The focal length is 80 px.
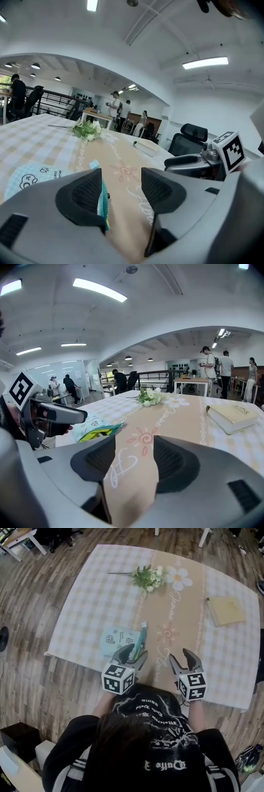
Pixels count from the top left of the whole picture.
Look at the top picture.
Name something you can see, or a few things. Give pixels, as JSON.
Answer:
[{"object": "teal strip", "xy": [104, 201]}]

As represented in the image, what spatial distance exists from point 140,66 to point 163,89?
4.824 feet

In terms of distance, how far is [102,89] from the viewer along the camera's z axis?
4487 millimetres

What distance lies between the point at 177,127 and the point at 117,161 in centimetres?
366.7

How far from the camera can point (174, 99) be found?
12.106 feet

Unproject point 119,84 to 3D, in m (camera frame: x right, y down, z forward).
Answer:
(-0.787, -3.260, 4.754)

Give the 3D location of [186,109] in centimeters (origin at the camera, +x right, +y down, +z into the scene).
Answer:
(242.6, -97.3, 309.9)

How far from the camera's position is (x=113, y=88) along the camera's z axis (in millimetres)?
4771

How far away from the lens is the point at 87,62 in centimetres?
172.7

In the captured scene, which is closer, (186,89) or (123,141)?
(123,141)

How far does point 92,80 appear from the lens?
3986 mm

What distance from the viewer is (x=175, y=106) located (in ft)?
11.718

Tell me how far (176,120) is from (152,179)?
12.878 ft

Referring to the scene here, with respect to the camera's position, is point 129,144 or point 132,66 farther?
point 132,66

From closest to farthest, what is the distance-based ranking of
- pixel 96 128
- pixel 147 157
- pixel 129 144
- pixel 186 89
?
pixel 96 128 < pixel 147 157 < pixel 129 144 < pixel 186 89

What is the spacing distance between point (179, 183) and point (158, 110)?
184.19 inches

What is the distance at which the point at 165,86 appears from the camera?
3.232 metres

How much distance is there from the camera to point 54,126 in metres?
0.316
